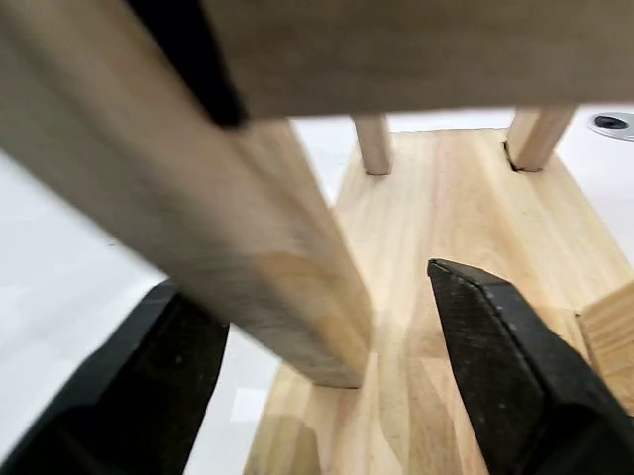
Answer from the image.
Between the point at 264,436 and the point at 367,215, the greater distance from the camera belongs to the point at 367,215.
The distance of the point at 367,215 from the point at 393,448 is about 4.8 inches.
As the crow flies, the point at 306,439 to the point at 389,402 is 1.2 inches.
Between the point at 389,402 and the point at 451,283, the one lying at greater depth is the point at 389,402.
